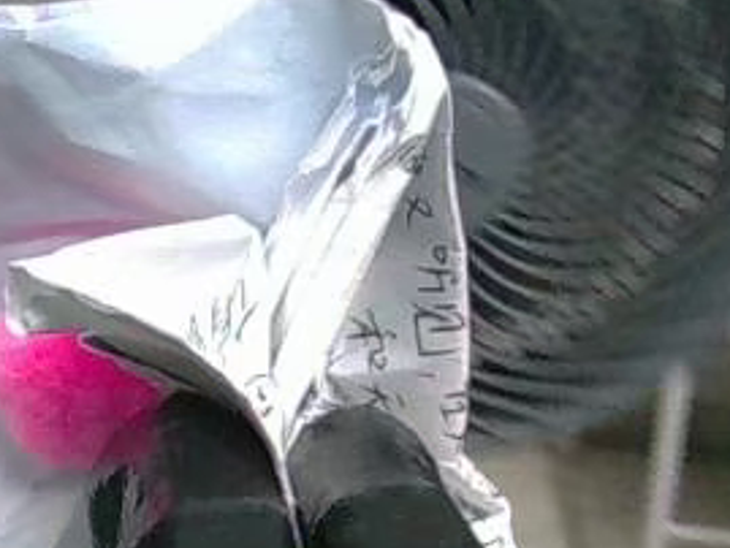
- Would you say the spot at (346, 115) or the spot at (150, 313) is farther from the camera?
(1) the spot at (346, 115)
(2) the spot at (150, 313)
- (1) the spot at (346, 115)
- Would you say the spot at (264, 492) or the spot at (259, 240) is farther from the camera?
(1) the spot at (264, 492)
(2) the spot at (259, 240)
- (2) the spot at (259, 240)
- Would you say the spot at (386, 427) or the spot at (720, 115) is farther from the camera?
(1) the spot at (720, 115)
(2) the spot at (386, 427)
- (1) the spot at (720, 115)
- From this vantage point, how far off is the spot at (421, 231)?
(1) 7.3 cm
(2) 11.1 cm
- (2) 11.1 cm
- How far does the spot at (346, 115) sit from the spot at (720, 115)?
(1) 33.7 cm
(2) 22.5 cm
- (1) 33.7 cm
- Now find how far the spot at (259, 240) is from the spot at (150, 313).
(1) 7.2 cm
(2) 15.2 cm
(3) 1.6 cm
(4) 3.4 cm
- (3) 1.6 cm
